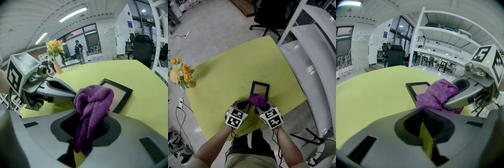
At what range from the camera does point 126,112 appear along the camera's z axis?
0.306 feet

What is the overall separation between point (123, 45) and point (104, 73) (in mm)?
3420

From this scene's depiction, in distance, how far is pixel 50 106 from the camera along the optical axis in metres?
0.180

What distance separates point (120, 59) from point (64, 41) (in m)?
4.313

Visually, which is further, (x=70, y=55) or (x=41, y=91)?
(x=70, y=55)

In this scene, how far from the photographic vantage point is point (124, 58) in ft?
6.419

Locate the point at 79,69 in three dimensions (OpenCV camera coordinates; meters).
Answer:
(-0.033, -0.121, 0.413)

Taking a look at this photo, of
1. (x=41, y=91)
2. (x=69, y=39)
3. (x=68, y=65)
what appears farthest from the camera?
(x=68, y=65)

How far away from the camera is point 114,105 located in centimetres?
11.4

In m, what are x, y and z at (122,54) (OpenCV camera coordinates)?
(2.274, -1.766, 2.361)

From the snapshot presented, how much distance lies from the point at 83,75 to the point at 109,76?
0.153 meters

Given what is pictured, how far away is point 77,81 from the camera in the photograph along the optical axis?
0.275m

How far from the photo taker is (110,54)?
8.434ft

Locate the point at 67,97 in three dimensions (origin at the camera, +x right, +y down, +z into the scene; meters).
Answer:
(-0.042, 0.035, 0.125)

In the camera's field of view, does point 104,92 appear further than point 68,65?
No

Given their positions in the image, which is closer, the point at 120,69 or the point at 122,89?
the point at 122,89

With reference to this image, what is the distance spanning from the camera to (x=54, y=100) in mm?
115

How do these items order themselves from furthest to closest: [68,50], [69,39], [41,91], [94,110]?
1. [68,50]
2. [69,39]
3. [41,91]
4. [94,110]

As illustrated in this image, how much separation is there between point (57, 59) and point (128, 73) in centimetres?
517.1

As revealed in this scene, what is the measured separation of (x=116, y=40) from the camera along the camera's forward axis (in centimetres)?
198.1

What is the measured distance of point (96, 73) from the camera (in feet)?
0.938

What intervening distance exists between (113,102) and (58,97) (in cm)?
14.2

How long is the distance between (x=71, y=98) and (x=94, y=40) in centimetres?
410.5
